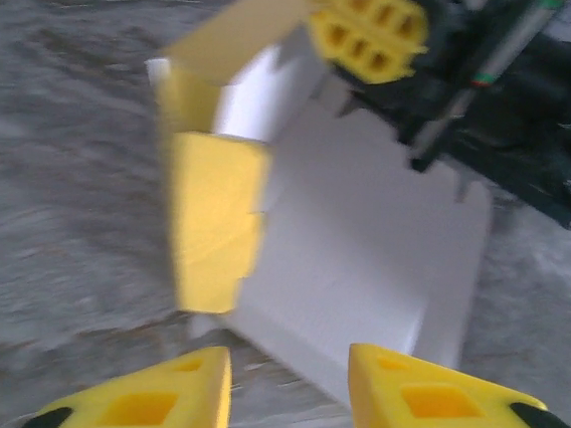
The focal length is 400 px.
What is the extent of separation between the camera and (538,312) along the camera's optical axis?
0.320 metres

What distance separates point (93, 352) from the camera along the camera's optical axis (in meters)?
0.201

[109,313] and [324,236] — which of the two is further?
[324,236]

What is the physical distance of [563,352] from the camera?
30.9 centimetres

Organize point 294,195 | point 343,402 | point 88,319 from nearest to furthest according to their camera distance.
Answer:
1. point 88,319
2. point 343,402
3. point 294,195

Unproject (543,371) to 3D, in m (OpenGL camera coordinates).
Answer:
(0.193, -0.118, -0.292)

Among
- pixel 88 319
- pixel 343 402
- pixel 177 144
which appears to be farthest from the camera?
pixel 343 402

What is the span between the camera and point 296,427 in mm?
216

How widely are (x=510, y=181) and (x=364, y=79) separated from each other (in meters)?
0.261

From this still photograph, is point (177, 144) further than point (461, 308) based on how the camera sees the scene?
No

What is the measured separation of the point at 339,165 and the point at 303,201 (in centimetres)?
5.4

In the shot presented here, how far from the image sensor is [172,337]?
0.218m

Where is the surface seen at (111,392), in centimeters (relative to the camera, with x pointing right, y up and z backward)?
(-3.1, -3.2, -6.9)

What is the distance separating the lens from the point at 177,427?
6.0cm

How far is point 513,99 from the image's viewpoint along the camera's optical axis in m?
0.188

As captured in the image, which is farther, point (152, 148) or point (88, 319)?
point (152, 148)

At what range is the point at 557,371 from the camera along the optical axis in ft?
0.973

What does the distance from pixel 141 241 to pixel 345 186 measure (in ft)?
0.530

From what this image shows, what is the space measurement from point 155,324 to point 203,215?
99mm

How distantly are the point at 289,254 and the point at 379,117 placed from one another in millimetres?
177

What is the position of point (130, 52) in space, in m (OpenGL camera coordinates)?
(-0.123, 0.127, -0.309)

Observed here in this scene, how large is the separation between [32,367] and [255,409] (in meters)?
0.115

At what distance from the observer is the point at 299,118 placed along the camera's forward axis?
33.8 centimetres
